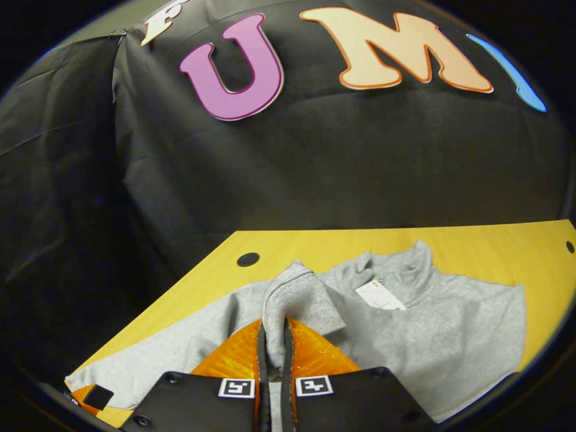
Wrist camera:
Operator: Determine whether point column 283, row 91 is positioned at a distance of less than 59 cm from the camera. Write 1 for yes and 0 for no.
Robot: 1
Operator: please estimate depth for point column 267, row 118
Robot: Approx. 43.9 cm.
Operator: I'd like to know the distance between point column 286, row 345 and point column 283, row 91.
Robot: Approx. 49.3 cm.
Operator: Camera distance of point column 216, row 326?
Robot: Approx. 26.1 cm.
